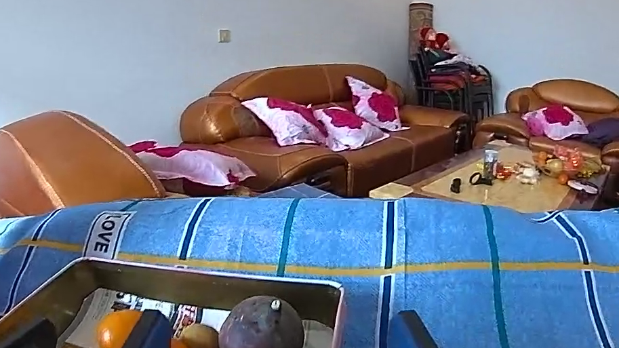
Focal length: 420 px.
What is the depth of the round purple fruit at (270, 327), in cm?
24.0
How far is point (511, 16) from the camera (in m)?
3.312
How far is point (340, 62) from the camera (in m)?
3.366
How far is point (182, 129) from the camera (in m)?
2.503
